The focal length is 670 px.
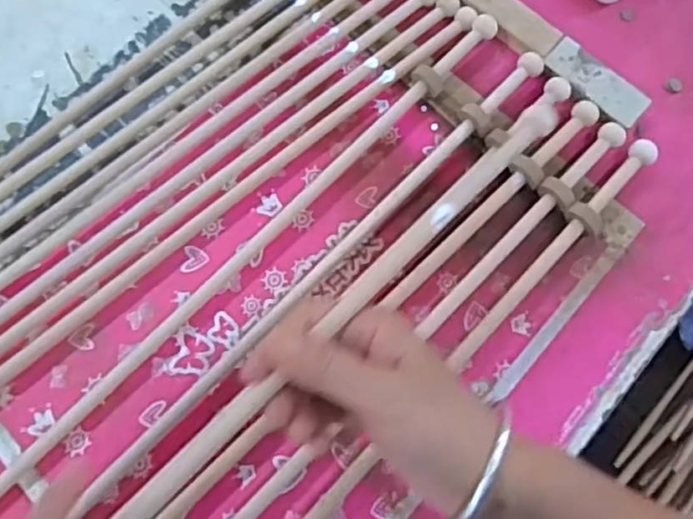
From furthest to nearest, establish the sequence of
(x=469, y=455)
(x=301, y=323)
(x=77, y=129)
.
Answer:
(x=77, y=129) > (x=301, y=323) > (x=469, y=455)

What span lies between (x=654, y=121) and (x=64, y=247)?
0.438 m

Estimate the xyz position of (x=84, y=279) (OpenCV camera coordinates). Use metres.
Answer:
(-0.179, 0.010, 0.475)

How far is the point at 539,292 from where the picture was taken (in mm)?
455

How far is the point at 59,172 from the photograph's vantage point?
0.494 meters

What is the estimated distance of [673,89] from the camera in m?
0.479

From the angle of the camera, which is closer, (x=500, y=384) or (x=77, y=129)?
(x=500, y=384)

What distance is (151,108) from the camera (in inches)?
19.76

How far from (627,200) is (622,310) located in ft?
0.267

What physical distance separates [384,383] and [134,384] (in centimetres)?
20.6

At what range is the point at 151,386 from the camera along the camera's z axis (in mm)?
459

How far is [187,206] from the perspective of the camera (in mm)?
484

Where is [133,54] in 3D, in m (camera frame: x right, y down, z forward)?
(-0.168, -0.164, 0.517)

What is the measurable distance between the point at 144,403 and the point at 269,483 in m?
0.096

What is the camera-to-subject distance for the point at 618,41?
49.7 centimetres

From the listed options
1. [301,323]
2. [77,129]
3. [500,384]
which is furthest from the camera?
[77,129]

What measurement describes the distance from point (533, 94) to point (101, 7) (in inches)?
13.89

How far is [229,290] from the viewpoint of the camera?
1.544 feet

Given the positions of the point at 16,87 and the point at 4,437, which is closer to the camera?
the point at 4,437

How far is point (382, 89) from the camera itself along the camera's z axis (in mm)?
489

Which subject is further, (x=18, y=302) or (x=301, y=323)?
(x=18, y=302)

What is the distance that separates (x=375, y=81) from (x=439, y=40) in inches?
2.44

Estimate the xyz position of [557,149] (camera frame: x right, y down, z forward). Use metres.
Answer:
(0.155, -0.082, 0.473)
